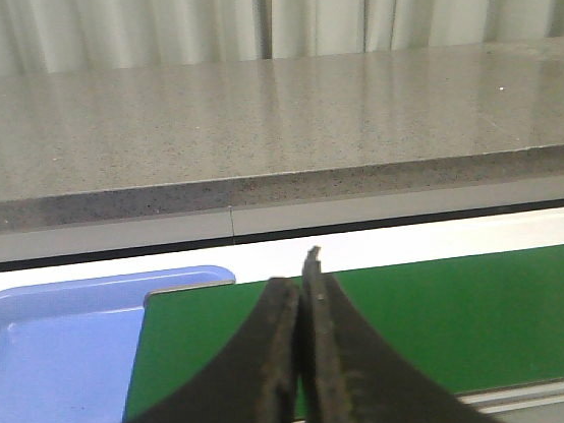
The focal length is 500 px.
**What's the depth of the green conveyor belt @ <462, 313> in this frame?
(a) 29.7 inches
(b) 54.9 inches
(c) 101.4 inches
(d) 16.1 inches**
(d)

**Checking: how far is the point at <248, 407> from my camera right now?
(a) 2.4 inches
(b) 4.5 inches**
(a)

**I want to know how far the point at <513, 107> is from the camera.
(a) 61.6 inches
(b) 29.5 inches
(c) 14.1 inches
(d) 128.7 inches**
(b)

**Okay, the point at <304, 44> versus the blue tray @ <45, 369>: which one's closer to the camera?
(a) the blue tray @ <45, 369>
(b) the point at <304, 44>**
(a)

**What depth would a depth sensor at the camera report for the point at <328, 63>?
(a) 40.6 inches
(b) 19.9 inches
(c) 83.1 inches
(d) 170.0 inches**
(a)

**The blue tray @ <45, 369> and the green conveyor belt @ <462, 313>: distance?
(a) 8.1 inches
(b) 14.8 inches**
(b)

